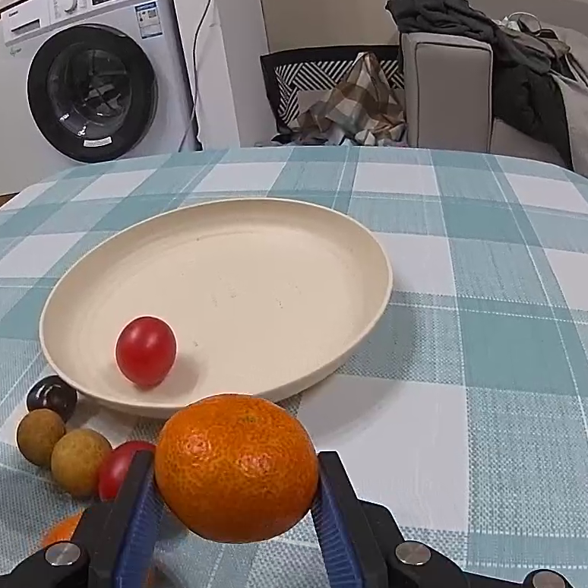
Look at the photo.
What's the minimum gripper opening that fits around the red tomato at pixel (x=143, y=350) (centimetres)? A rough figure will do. roughly 3 centimetres
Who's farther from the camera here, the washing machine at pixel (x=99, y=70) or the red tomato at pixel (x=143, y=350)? the washing machine
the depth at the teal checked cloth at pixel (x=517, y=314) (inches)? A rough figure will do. roughly 9 inches
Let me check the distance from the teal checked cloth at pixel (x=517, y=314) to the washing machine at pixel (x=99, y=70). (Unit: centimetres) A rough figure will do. roughly 203 centimetres
